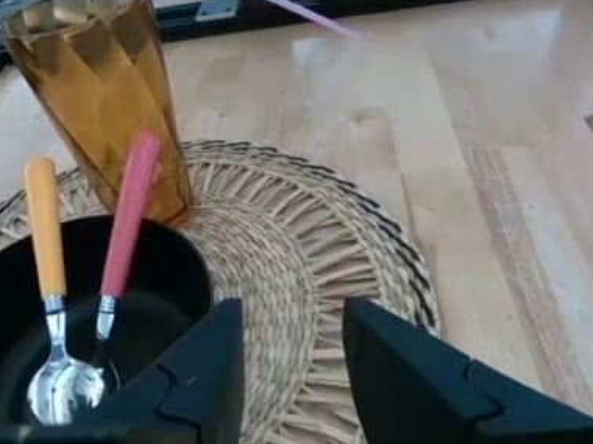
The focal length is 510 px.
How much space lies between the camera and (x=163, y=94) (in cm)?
31.0

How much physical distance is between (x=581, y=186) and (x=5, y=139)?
0.523 metres

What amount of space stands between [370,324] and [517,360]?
0.690 ft

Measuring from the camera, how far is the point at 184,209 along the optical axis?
0.369 meters

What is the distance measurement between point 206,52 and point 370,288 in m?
0.401

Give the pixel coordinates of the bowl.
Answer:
(36,362)

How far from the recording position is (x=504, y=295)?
300 millimetres

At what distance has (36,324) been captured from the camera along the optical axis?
11.50 inches

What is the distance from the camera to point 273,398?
0.261 metres

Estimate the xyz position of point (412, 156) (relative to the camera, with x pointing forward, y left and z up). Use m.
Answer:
(0.402, -0.088, 0.050)

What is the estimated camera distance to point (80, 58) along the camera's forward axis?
262 mm

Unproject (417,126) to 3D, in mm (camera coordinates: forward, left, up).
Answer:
(431, -98, 78)

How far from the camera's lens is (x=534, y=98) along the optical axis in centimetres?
44.0

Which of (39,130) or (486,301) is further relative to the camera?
(39,130)

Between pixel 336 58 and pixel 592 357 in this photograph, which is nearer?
pixel 592 357

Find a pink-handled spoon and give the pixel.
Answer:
(119, 237)

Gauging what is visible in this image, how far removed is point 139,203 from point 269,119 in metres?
0.217

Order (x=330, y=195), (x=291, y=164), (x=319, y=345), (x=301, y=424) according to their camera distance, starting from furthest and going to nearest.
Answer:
(x=291, y=164) → (x=330, y=195) → (x=319, y=345) → (x=301, y=424)

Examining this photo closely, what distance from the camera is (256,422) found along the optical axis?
0.825 feet
